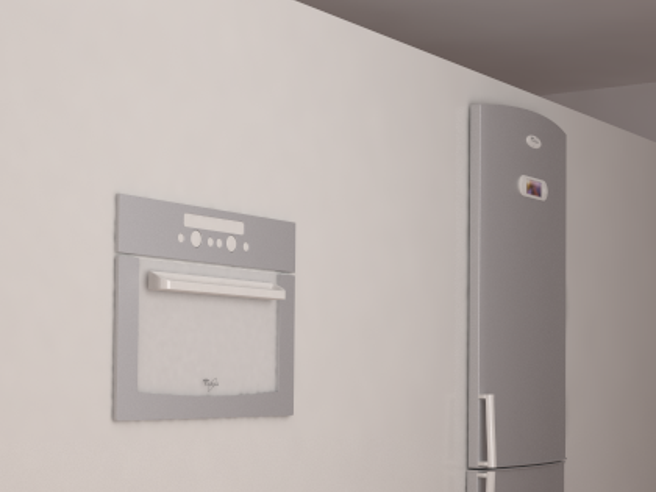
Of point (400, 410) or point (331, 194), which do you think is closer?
point (331, 194)

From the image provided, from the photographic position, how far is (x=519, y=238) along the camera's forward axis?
13.6 ft

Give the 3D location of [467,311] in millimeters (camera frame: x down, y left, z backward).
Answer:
(190, -401, -3998)

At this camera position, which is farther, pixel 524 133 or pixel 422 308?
pixel 524 133

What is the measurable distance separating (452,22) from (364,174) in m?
2.11

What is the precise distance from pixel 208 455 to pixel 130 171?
25.4 inches

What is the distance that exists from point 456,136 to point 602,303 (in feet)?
3.73

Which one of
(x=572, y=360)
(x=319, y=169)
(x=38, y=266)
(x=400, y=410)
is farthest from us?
(x=572, y=360)

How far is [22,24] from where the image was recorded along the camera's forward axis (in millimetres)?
2582

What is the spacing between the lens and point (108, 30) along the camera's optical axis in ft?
9.12

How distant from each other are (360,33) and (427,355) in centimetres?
89

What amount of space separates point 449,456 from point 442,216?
2.21 feet

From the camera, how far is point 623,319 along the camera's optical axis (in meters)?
4.98

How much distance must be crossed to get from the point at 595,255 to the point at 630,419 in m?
0.65

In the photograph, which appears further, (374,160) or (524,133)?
(524,133)

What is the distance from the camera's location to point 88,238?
2.70 metres

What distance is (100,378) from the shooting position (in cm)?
271

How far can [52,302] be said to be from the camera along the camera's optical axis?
2.61 meters

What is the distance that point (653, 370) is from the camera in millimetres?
5206

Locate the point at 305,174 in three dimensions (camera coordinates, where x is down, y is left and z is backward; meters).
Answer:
(-0.17, 0.06, -3.34)

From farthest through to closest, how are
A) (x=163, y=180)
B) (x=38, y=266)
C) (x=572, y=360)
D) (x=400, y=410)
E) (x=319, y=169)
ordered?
(x=572, y=360)
(x=400, y=410)
(x=319, y=169)
(x=163, y=180)
(x=38, y=266)

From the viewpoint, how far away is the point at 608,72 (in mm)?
6406

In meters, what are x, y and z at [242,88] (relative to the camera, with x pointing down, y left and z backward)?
(-0.35, 0.19, -3.14)
